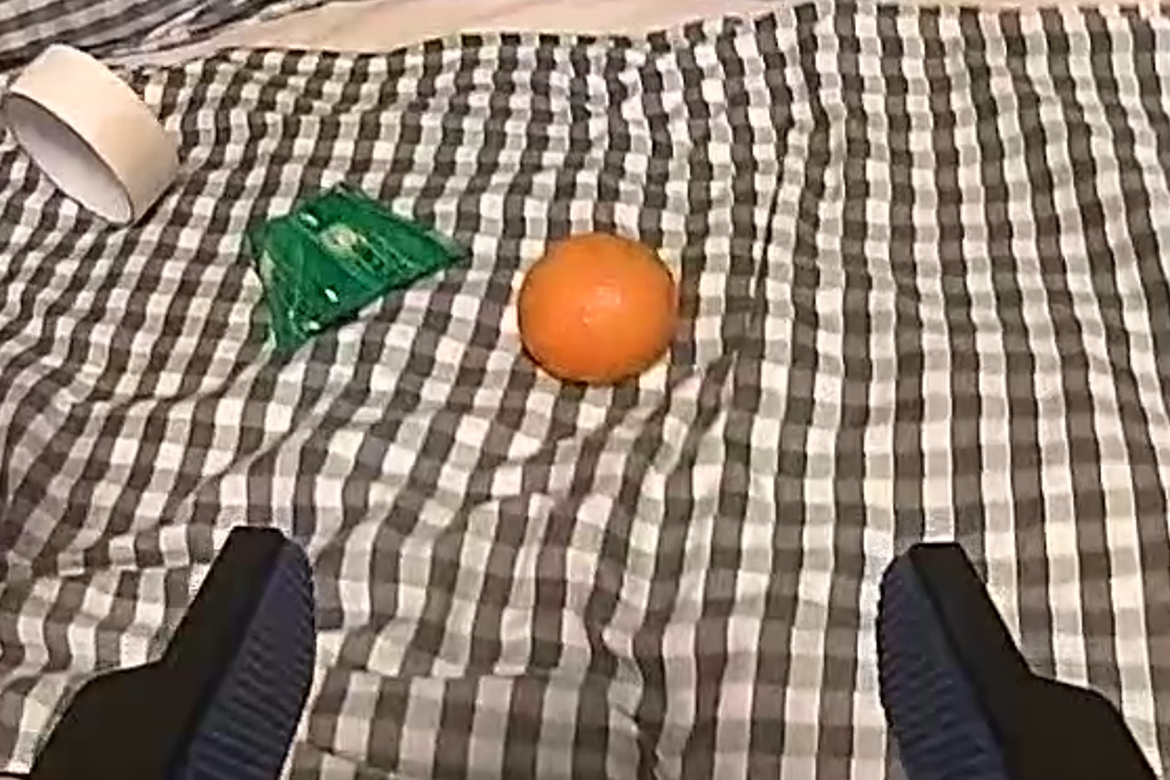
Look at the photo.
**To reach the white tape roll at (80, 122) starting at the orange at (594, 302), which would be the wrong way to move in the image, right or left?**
right

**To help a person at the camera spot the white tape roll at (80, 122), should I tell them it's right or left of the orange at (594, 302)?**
left

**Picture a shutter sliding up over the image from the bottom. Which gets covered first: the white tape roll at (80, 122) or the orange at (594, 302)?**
the orange

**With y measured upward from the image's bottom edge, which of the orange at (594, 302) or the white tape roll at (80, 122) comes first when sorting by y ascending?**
the orange

